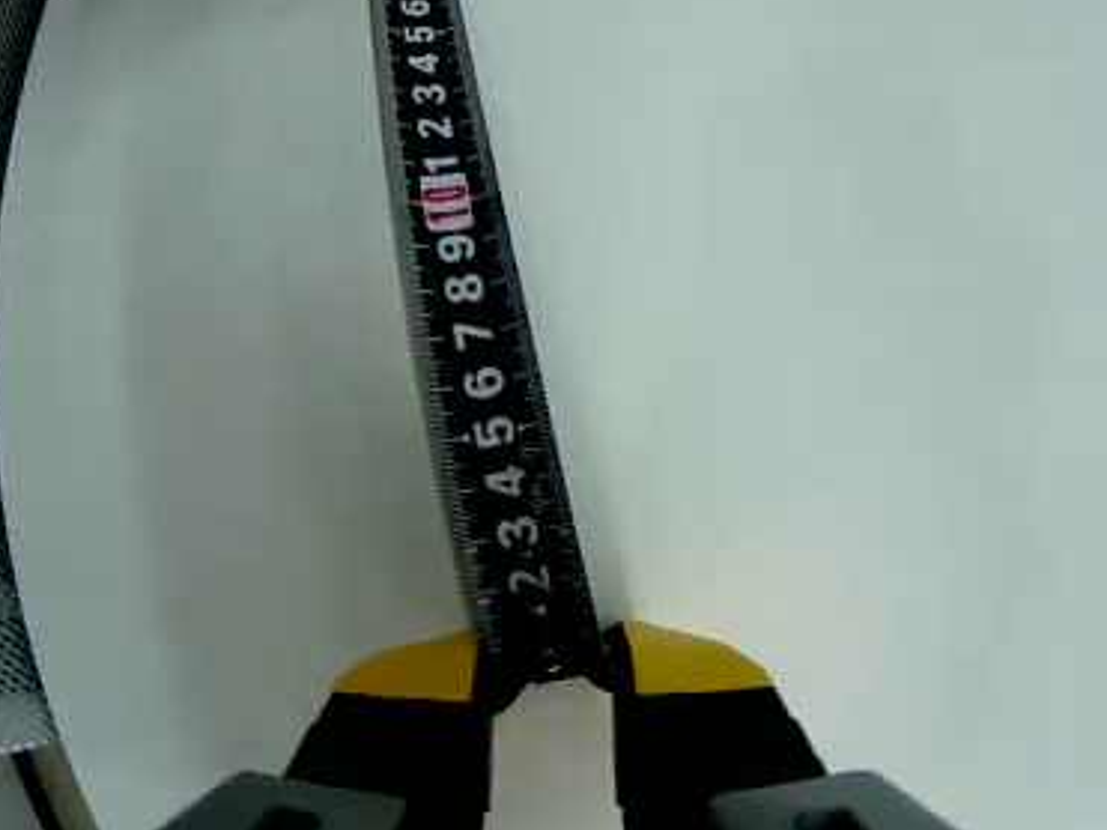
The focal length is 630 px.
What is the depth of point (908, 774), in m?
0.115
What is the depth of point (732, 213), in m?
0.143
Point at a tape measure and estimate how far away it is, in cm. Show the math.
Pixel: (493, 437)
Edge pixels: (406, 286), (514, 262)
Apparent size = √((514 − 406)² + (286 − 262)²) = 111 px
Physical size ≈ 2.2 cm
Distance = focal length × physical size ÷ apparent size = 630 × 2.2 ÷ 111 = 12.5 cm
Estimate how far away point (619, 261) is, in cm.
14.2
